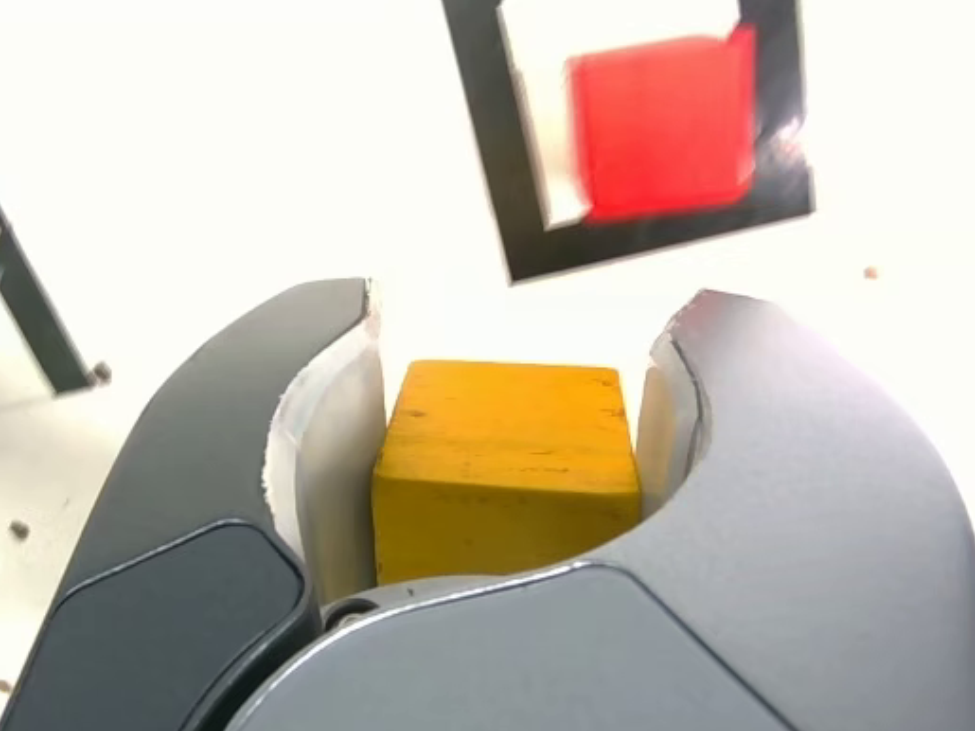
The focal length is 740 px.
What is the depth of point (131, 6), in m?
0.23
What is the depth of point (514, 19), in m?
0.22
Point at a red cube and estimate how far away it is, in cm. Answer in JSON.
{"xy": [659, 110], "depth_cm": 18.6}
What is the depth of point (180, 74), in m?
0.24
